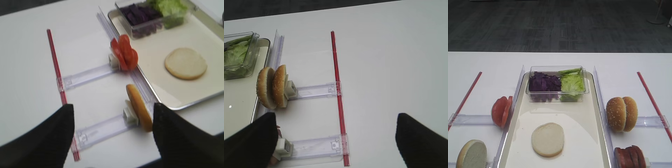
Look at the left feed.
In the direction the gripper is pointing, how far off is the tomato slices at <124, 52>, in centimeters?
28.2 cm
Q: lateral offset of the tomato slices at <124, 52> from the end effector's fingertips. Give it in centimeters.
2.9 cm to the right
